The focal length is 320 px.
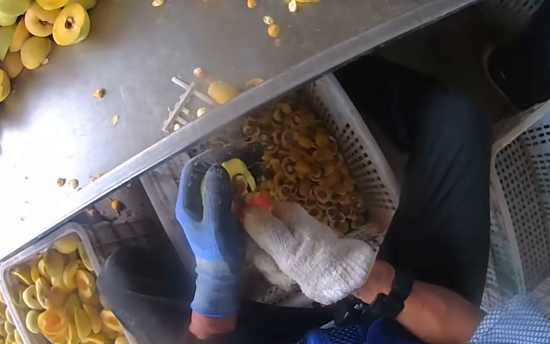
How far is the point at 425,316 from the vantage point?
297 mm

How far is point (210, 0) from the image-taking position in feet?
1.257

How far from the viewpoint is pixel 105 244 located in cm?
56.9

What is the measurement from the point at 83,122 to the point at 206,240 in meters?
0.269

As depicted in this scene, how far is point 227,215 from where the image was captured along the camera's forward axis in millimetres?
285

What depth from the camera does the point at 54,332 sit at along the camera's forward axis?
1.612ft

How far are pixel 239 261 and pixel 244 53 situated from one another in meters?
0.246

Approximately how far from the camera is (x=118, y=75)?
389 mm

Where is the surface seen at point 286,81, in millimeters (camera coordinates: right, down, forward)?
(13, -92, 318)

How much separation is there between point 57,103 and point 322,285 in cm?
44.8

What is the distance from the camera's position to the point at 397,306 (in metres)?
0.299

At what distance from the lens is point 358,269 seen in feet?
0.938

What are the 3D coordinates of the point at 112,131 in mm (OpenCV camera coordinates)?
(-217, -56, 386)

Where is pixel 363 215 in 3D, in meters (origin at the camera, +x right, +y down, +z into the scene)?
(0.213, 0.100, 0.732)

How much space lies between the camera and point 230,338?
1.329 ft
